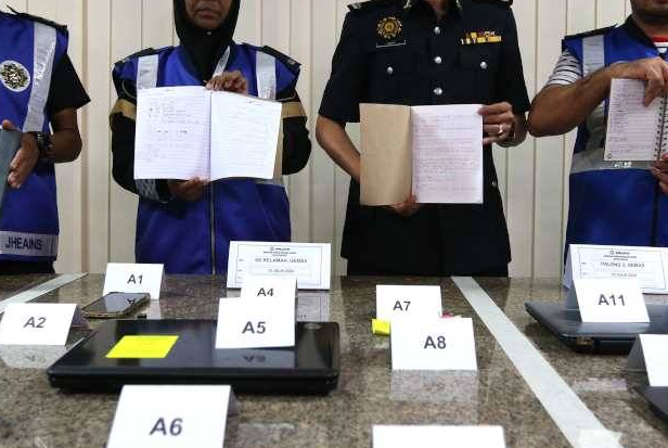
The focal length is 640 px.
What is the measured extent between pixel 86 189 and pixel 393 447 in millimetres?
2618

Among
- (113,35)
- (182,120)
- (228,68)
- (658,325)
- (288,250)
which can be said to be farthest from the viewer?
(113,35)

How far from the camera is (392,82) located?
6.42 ft

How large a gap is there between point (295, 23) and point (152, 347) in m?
2.21

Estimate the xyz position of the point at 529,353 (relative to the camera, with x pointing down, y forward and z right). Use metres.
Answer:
(0.18, 0.91, 0.28)

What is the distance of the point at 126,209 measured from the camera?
287 centimetres

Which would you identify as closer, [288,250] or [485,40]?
[288,250]

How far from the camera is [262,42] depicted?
2766 mm

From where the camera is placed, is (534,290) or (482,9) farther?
(482,9)

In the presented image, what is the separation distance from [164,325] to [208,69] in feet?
4.50

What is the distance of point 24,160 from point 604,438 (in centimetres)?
148

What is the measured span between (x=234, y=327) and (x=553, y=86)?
4.43 feet

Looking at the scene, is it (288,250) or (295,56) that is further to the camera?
(295,56)

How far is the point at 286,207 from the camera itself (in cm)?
211

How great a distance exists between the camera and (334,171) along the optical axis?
2.84m

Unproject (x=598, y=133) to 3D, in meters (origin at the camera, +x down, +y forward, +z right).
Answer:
(-0.26, 1.78, 0.75)

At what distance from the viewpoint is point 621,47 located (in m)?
1.79

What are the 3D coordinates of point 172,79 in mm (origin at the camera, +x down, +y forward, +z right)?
(-473, 2058, -526)

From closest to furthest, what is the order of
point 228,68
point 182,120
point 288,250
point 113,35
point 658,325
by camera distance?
1. point 658,325
2. point 288,250
3. point 182,120
4. point 228,68
5. point 113,35

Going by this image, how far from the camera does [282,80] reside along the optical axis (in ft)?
6.94

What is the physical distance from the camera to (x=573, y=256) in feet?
3.98

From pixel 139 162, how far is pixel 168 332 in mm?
962

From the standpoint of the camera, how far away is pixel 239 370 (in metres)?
0.72
